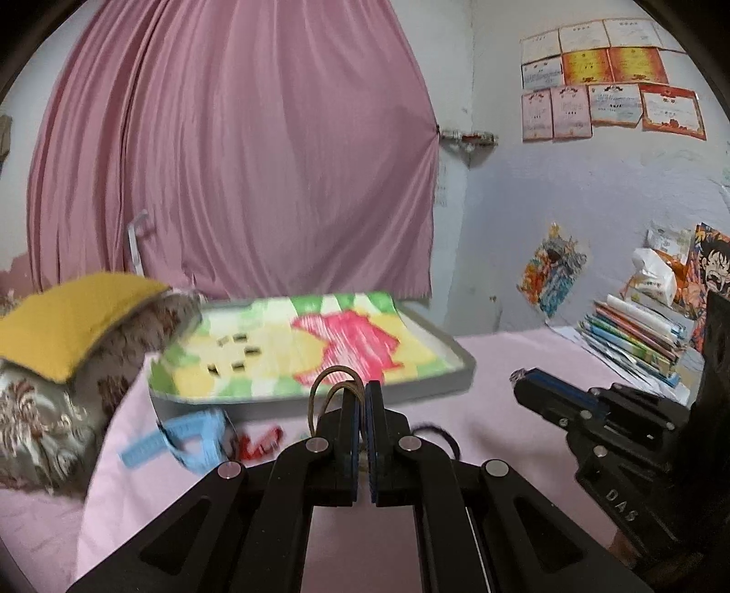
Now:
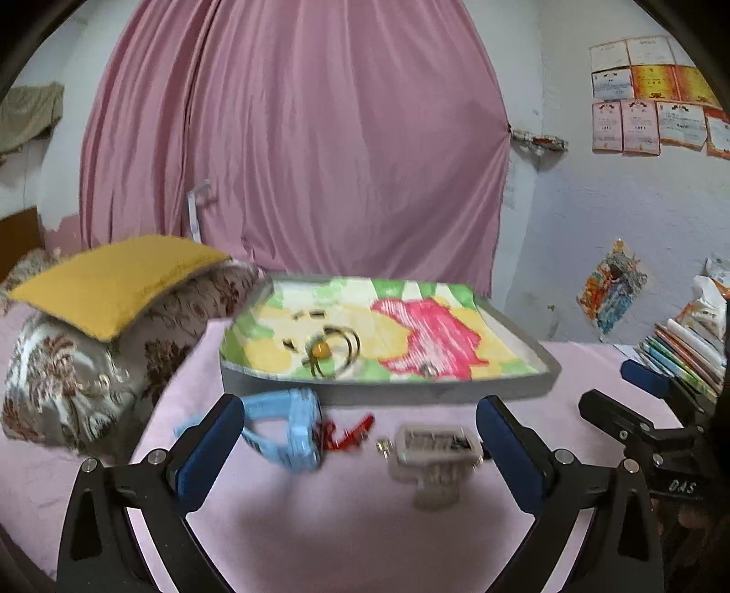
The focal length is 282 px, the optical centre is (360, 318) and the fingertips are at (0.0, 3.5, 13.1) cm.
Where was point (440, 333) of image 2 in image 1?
[357, 342]
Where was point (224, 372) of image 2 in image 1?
[153, 400]
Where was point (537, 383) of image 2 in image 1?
[454, 379]
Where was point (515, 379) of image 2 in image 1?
[430, 378]
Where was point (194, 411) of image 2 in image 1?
[135, 437]
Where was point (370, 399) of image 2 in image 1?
[279, 413]
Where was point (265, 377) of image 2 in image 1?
[184, 401]
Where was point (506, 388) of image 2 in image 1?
[419, 389]
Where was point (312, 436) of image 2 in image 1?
[220, 449]
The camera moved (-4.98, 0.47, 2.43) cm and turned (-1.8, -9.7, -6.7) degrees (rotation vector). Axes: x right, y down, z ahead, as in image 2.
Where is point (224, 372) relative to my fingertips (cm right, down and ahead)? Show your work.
Same point in image 1: (153, 400)
Lens distortion: too large to triangulate
Depth ≈ 19.8 cm
Right of the camera ≈ -10.6 cm
Down from the camera ≈ 4.2 cm
From the fingertips = (right, down, depth) − fingertips = (-10.6, 4.2, 19.8) − (0.0, 3.5, 13.1) = (-10.6, 0.7, 6.7) cm
Would closing now pinch that exact spot? no
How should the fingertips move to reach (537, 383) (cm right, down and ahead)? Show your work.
Same point in image 1: (454, 379)
Lens distortion: too large to triangulate
Depth ≈ 24.8 cm
Right of the camera ≈ 18.5 cm
Down from the camera ≈ 6.9 cm
From the fingertips = (right, down, depth) − fingertips = (18.5, 6.9, 24.8) − (0.0, 3.5, 13.1) = (18.5, 3.4, 11.7) cm
Would closing now pinch that exact spot? no
